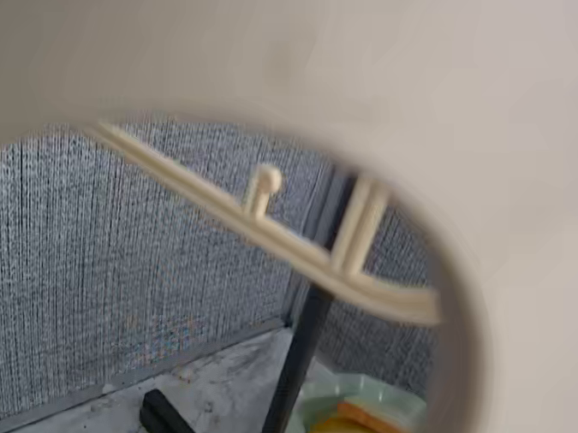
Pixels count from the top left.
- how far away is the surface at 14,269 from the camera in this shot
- That's 0.595 metres.
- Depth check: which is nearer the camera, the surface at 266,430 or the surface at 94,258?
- The surface at 266,430 is closer to the camera.
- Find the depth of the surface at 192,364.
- Somewhere near 0.832 metres.
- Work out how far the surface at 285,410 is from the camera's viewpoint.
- I'd say 0.545 metres.
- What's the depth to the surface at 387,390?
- About 0.796 metres from the camera.
